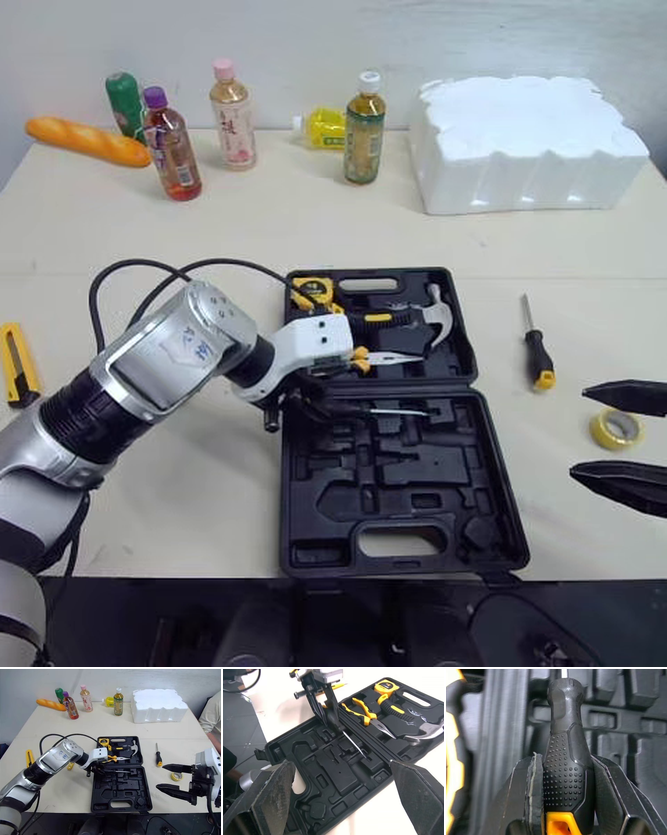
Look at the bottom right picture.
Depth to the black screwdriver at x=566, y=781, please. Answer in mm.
77 millimeters
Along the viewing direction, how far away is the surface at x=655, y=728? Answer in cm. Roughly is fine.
15 centimeters
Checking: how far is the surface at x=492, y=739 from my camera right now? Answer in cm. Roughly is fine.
11 centimeters
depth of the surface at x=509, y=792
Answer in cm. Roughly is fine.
6 centimeters
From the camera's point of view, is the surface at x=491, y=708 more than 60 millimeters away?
Yes
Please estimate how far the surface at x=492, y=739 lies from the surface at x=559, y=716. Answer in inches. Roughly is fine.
2 inches
